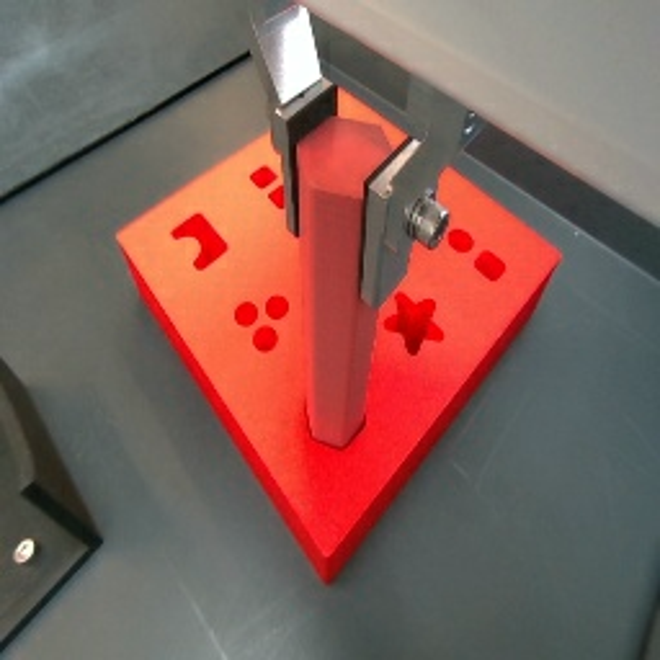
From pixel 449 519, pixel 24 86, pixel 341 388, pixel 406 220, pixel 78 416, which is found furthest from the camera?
pixel 24 86

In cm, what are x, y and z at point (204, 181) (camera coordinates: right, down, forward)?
(-9.2, -8.7, 31.5)

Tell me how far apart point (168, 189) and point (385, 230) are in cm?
32.8

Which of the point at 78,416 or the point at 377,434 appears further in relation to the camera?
the point at 78,416

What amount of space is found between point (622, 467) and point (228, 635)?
26.0 cm

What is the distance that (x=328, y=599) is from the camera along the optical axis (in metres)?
0.228

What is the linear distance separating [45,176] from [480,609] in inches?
18.36

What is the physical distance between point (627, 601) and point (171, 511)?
271mm

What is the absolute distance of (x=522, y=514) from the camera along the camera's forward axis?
249 millimetres

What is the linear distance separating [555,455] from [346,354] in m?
0.190

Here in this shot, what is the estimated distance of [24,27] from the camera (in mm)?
387

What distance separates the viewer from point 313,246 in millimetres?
133

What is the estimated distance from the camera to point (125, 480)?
258 mm

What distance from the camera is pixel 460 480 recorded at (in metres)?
0.259

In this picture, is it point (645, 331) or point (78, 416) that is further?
point (645, 331)

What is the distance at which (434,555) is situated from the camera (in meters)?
0.238

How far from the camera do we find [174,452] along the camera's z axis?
26.7cm

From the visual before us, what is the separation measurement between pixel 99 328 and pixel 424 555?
26.7 centimetres

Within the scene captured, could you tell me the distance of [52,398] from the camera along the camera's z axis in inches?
11.24

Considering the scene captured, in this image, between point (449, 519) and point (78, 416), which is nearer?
point (449, 519)

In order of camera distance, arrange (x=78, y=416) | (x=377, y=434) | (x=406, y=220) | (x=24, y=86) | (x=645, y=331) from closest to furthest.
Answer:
(x=406, y=220), (x=377, y=434), (x=78, y=416), (x=645, y=331), (x=24, y=86)

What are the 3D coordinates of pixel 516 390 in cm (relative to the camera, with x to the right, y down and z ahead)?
(14.0, 3.3, 28.9)

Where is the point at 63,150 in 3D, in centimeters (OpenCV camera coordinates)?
(-26.1, -13.5, 40.0)
